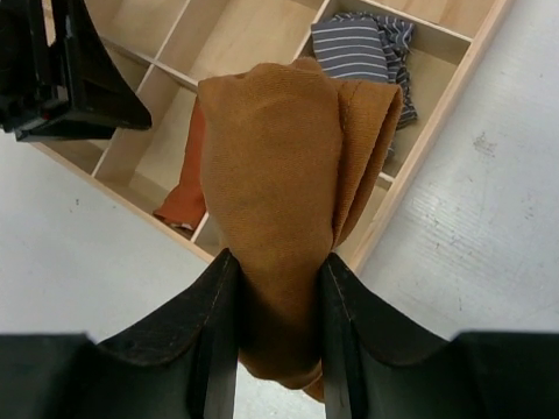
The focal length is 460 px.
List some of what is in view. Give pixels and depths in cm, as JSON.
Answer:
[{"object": "underwear", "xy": [284, 171], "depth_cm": 12.0}, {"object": "striped grey cloth", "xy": [360, 47], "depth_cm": 30.6}, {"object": "orange cloth", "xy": [185, 189], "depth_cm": 35.3}]

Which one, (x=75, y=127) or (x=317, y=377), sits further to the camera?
(x=75, y=127)

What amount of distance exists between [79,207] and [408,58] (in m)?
0.320

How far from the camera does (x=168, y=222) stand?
0.353m

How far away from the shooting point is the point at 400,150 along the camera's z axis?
335 millimetres

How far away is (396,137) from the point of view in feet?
1.105

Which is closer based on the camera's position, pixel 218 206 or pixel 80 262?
pixel 218 206

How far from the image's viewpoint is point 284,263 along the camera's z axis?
4.73 inches

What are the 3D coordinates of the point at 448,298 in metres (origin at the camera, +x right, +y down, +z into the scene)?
(0.121, 0.063, 0.328)

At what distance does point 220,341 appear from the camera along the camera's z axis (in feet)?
0.304

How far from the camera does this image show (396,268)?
0.341 metres

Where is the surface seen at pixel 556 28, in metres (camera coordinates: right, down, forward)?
(0.201, -0.132, 0.324)

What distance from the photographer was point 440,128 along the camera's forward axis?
12.63 inches

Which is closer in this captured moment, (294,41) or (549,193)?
(549,193)

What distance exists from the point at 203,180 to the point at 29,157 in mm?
403

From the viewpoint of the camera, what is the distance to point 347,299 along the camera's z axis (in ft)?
0.319

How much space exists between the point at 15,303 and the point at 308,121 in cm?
42.9
